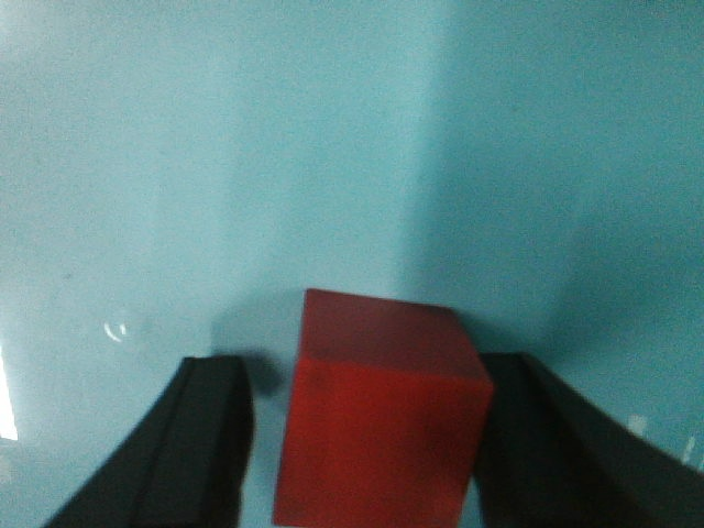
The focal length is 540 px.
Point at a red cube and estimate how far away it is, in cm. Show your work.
Pixel: (392, 395)
Edges: (290, 405), (480, 434)
Apparent size = sqrt((480 - 290)**2 + (434 - 405)**2) = 192 px
Actual size ~ 3.4 cm
Depth = focal length * actual size / apparent size = 540 * 3.4 / 192 = 9.6 cm
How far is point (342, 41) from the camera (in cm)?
11.6
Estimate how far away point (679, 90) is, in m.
0.12
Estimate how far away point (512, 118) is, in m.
0.12
